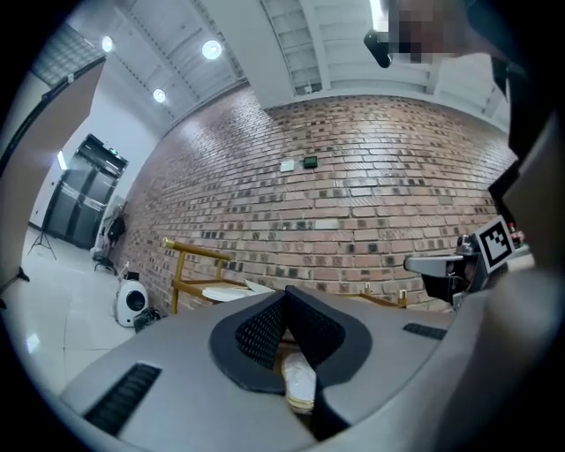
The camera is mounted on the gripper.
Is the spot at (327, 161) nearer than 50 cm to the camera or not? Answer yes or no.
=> no
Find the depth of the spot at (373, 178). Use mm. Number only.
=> 641
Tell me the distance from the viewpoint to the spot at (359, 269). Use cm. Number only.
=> 51.9
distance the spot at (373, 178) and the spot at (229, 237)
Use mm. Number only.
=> 909
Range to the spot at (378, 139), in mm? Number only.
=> 719
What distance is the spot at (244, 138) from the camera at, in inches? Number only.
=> 46.2
